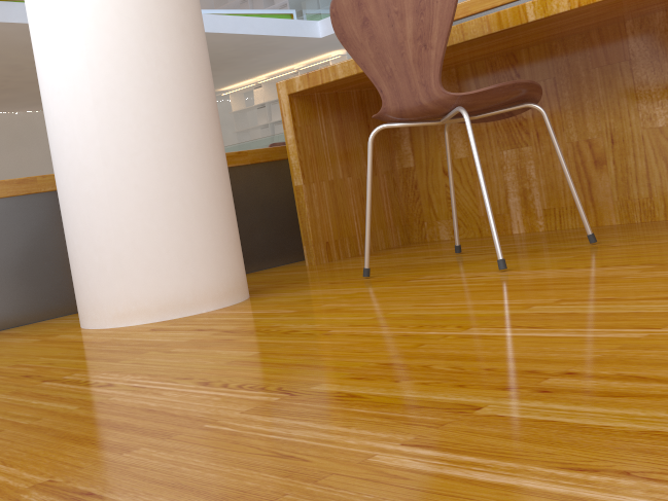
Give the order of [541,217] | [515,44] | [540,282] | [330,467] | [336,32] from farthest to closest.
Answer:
[541,217] → [515,44] → [336,32] → [540,282] → [330,467]

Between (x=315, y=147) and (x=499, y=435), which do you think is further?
(x=315, y=147)

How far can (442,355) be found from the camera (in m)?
1.20

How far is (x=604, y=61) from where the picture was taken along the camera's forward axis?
260cm

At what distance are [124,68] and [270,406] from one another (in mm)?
1211

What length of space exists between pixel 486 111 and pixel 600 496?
1764 millimetres

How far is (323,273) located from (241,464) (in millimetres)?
1777

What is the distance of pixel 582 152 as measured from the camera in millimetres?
2700

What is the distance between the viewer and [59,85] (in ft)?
6.80

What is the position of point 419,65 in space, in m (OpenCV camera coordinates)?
(0.19, -0.42, 2.09)

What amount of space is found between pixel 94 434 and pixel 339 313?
0.76 metres

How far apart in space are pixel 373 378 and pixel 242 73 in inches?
504

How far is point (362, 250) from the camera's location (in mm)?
3075

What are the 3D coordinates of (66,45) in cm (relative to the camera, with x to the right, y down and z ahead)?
(-62, -47, 205)

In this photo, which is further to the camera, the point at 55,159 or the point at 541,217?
the point at 541,217

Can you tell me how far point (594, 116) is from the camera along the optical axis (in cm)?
265

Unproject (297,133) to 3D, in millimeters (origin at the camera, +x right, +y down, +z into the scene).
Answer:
(-116, -376, 2910)

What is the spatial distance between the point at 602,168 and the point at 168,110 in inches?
50.7

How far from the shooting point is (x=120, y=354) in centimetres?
166

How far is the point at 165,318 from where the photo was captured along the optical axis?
6.81 feet

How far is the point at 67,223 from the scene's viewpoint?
2.15 meters

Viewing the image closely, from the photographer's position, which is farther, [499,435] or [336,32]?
[336,32]

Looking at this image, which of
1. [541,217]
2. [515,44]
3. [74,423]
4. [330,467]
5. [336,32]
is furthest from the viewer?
[541,217]
